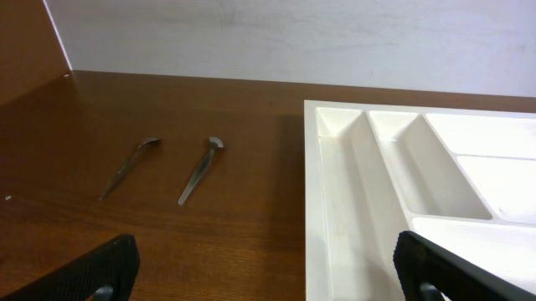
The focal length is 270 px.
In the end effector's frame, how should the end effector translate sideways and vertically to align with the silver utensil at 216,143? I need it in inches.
3.2 inches to the left, 3.9 inches down
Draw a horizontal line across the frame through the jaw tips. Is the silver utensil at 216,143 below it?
no
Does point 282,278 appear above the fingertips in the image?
no
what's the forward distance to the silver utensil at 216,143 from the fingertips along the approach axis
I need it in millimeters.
308 millimeters
